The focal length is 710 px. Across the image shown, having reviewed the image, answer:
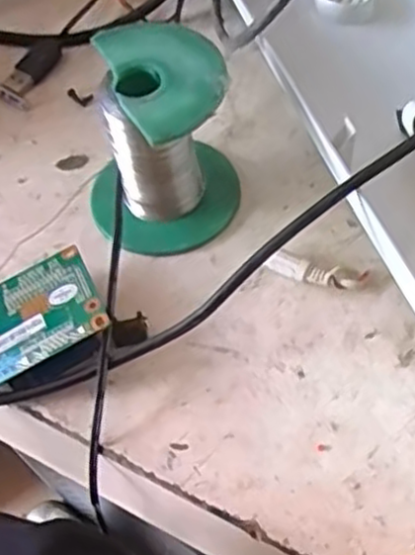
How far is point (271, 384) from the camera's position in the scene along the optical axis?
0.290m

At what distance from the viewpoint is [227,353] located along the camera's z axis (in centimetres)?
30.1

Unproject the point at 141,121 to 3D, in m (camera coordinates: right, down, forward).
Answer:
(-0.024, -0.058, 0.294)

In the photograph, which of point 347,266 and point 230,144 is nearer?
point 347,266

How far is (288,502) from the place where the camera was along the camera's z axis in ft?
0.849

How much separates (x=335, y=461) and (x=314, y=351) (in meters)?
0.050

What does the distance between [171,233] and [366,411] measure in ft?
0.402

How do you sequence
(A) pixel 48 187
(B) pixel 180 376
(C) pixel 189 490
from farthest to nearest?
1. (A) pixel 48 187
2. (B) pixel 180 376
3. (C) pixel 189 490

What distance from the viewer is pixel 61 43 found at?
41.6cm

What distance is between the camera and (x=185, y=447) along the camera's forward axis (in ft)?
0.913

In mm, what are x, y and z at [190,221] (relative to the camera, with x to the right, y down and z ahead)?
(-7, -24, 339)

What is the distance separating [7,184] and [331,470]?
213mm

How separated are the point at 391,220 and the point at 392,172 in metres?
0.024

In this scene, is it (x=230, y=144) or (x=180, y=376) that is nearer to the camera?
(x=180, y=376)

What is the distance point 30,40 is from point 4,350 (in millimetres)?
197

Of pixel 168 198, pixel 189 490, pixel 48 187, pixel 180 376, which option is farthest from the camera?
pixel 48 187

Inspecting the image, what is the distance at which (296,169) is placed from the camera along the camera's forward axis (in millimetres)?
354

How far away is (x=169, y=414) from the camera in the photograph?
0.288 metres

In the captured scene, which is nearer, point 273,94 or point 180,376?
point 180,376

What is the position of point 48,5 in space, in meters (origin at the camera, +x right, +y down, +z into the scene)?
(-0.088, -0.151, 0.451)

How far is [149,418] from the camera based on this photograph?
288 mm

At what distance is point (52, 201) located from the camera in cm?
36.0

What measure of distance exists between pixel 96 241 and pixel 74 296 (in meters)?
0.043
